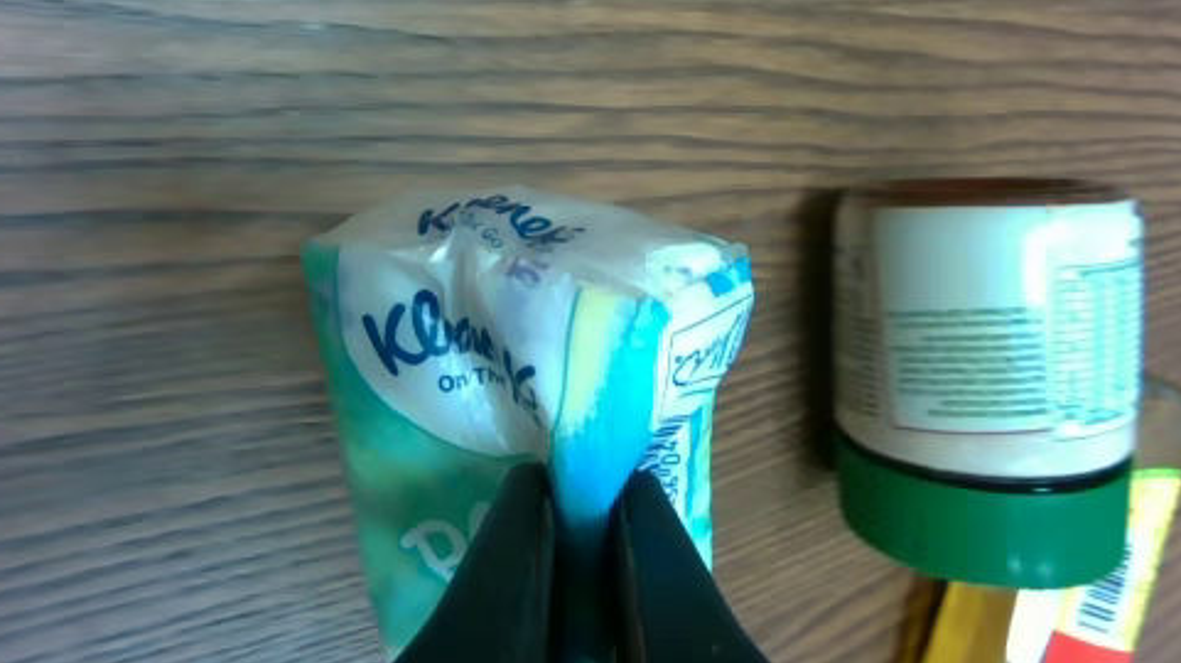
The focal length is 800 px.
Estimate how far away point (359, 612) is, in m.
0.162
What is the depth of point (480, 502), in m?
0.103
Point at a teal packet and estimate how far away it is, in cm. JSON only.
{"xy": [534, 317], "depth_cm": 9.0}
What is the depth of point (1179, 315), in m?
0.303
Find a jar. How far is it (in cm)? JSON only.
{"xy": [988, 337], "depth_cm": 16.5}
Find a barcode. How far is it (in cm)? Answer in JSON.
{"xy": [1091, 607], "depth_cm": 21.5}
